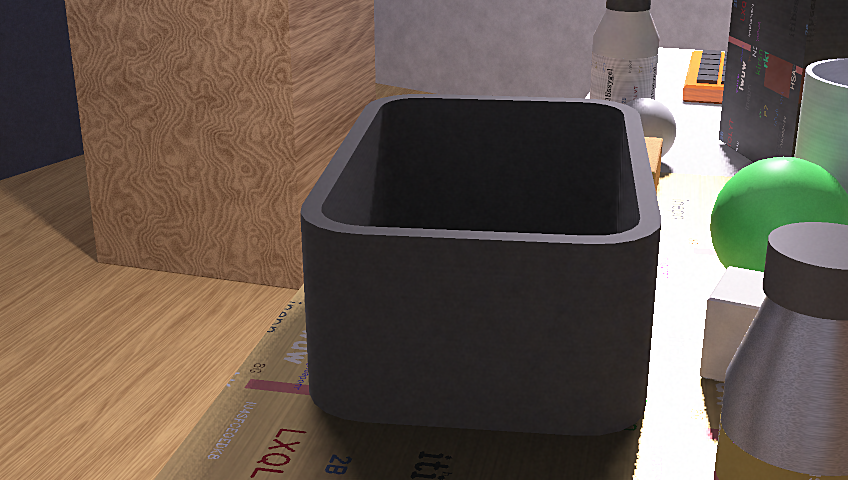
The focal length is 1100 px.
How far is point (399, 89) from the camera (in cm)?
463.4
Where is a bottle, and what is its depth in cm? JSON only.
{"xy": [625, 53], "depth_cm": 74.0}
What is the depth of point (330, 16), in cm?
275.1
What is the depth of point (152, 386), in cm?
233.9
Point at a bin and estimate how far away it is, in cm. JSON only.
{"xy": [484, 292], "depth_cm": 40.4}
